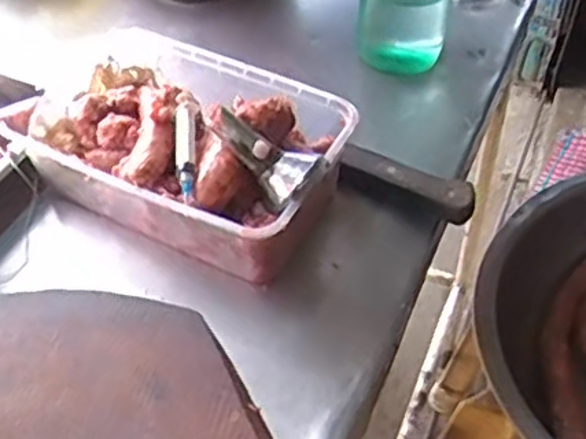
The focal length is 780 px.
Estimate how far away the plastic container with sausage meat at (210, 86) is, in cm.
62.4
